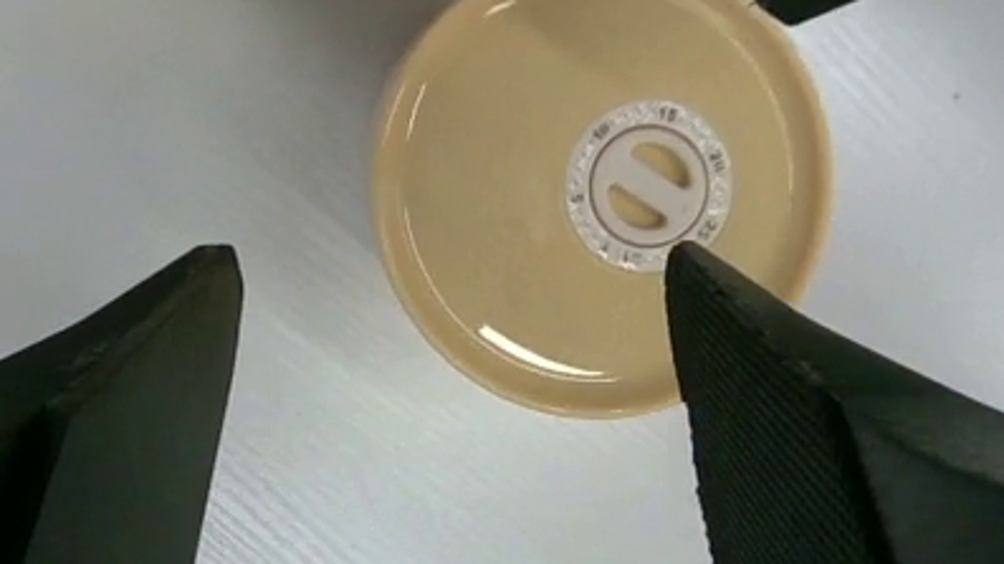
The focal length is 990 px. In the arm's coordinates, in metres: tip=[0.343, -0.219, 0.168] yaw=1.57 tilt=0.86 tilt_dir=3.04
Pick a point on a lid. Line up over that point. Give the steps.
Lid: pixel (603, 112)
Spot straight below the gripper: (409, 218)
Gap right in the image ≈ 0.048 m
Gap up in the image ≈ 0.025 m
Image right, in the arm's axes = (cos(yaw), sin(yaw)) = (cos(1.57), sin(1.57)) = (0.001, 1.000)
Image up, in the arm's axes = (-sin(yaw), cos(yaw)) = (-1.000, 0.001)
Move = gap right × image right + gap up × image up = 0.048 × (0.001, 1.000) + 0.025 × (-1.000, 0.001) = (-0.025, 0.048) m
Goal = tip + move = (0.343, -0.219) + (-0.025, 0.048) = (0.318, -0.171) m
Length of the move = √((-0.025)² + 0.048²) = 0.054 m
Lined up before moving (within 0.02 m)? 0.054 ≥ 0.02, so no
